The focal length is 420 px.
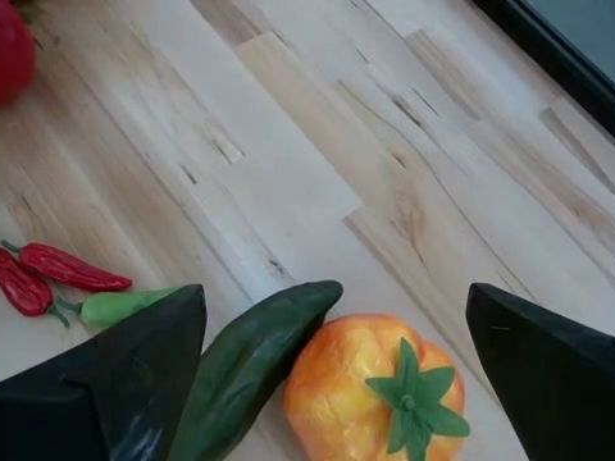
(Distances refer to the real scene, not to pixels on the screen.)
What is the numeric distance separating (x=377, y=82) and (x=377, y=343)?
215 mm

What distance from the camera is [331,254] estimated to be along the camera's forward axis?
0.841ft

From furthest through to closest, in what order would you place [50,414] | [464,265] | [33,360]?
[464,265], [33,360], [50,414]

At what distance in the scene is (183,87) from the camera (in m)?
0.28

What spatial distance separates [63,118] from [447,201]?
25.6 centimetres

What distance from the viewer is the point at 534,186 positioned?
1.026 feet

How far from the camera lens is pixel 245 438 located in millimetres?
208

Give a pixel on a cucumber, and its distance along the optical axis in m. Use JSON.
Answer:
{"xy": [253, 359], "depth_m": 0.197}

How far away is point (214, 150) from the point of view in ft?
0.87

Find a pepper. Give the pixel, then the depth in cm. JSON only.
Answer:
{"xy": [378, 387], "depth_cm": 16.6}

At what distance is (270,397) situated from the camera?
21.7 centimetres

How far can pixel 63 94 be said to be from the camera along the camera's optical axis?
25.8cm

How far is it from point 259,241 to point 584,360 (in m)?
0.20

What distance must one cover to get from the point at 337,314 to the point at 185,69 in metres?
0.19

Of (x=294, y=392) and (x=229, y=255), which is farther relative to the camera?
(x=229, y=255)

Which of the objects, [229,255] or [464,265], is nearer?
[229,255]

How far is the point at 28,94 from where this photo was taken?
25.3 centimetres

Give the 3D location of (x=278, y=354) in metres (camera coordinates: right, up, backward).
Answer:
(-0.014, -0.061, -0.203)

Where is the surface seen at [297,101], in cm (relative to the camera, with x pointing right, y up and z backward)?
(-0.7, 9.1, -29.5)
